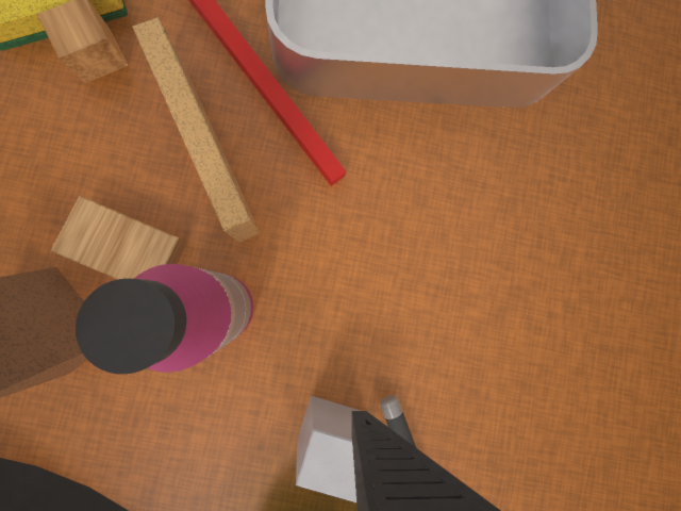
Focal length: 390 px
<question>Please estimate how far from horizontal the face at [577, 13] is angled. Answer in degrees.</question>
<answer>90°</answer>
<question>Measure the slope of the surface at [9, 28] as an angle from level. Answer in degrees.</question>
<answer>90°</answer>
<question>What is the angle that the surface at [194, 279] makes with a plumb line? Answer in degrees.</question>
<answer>19°</answer>
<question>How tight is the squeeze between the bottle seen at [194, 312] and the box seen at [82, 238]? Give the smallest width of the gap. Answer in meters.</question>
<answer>0.014m</answer>
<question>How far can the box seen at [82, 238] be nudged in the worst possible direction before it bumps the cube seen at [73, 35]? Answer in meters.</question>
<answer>0.083m</answer>
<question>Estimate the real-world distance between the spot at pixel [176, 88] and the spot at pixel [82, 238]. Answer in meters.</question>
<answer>0.106m</answer>
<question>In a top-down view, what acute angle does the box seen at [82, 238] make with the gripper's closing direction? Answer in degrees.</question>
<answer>23°</answer>
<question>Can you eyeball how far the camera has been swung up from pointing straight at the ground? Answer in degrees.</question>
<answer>8°</answer>
